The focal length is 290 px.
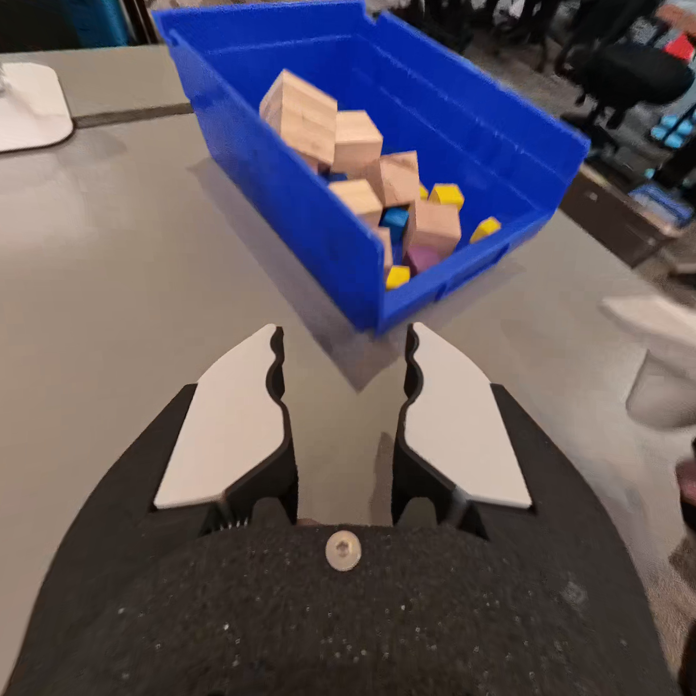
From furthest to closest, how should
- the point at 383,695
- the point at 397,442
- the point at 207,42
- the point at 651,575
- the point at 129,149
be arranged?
the point at 129,149 > the point at 207,42 > the point at 651,575 > the point at 397,442 > the point at 383,695

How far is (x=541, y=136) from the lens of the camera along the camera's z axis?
23.7cm

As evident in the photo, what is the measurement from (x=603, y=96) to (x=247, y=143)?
2.090 m

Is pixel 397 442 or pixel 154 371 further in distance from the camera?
pixel 154 371

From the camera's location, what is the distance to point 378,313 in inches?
7.24

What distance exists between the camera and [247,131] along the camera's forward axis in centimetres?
19.8

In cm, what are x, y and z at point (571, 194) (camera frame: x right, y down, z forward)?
(81.4, -56.0, 106.2)

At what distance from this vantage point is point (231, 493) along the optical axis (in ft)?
0.202

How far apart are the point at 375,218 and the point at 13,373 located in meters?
0.278

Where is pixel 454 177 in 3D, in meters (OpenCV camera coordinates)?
(0.111, -0.177, 0.303)

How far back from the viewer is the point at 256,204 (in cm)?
27.4

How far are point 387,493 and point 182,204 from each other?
0.304m

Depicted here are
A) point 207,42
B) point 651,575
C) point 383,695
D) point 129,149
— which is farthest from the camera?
point 129,149

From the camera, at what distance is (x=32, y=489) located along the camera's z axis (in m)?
0.160

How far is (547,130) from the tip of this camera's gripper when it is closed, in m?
0.245

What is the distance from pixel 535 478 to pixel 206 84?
301 millimetres

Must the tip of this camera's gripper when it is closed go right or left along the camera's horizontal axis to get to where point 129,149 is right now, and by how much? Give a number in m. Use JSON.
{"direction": "left", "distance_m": 0.223}

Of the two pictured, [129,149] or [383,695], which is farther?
[129,149]

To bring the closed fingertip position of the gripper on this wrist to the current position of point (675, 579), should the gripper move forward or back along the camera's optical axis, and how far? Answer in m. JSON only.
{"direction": "forward", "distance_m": 0.039}

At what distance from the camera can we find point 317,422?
198mm

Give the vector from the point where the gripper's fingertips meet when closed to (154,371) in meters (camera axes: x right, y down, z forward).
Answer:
(-0.131, 0.025, 0.056)

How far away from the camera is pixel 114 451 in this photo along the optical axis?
17.4cm

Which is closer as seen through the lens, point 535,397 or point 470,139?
point 535,397

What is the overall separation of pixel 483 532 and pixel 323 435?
14.7 centimetres

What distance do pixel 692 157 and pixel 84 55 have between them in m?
1.620

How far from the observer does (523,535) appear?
0.055m

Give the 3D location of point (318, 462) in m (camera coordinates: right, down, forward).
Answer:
(-0.019, 0.073, 0.186)
